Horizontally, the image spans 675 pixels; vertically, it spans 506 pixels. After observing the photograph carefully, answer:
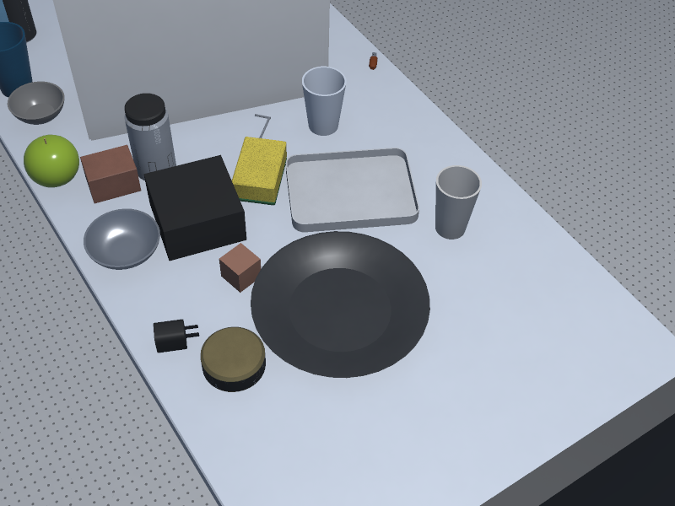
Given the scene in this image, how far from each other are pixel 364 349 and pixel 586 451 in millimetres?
663

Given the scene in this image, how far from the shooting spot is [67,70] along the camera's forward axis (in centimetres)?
159.8

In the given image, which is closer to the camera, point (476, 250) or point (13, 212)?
point (476, 250)

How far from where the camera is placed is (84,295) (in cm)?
213.1

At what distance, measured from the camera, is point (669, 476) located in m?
0.796

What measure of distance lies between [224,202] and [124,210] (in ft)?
0.510

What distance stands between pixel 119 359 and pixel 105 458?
0.236 m

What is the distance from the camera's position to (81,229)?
4.517 feet

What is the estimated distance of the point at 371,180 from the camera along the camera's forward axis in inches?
57.05

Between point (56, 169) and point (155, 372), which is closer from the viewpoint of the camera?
point (155, 372)

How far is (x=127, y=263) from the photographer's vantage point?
1.335 meters

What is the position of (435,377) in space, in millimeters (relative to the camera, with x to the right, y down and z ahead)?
(132, 167, 1233)

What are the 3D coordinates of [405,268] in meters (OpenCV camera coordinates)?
(0.098, 0.022, 1.322)

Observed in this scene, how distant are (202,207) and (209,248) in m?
0.068

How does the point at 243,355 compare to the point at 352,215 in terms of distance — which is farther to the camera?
the point at 352,215

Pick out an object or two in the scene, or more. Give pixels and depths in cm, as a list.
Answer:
- sponge (260, 170): 140.6 cm
- cup (323, 105): 145.0 cm
- tray (351, 190): 143.6 cm
- can (233, 359): 120.2 cm

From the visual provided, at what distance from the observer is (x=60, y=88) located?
152.1 cm

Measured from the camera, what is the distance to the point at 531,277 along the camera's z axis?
4.404 ft
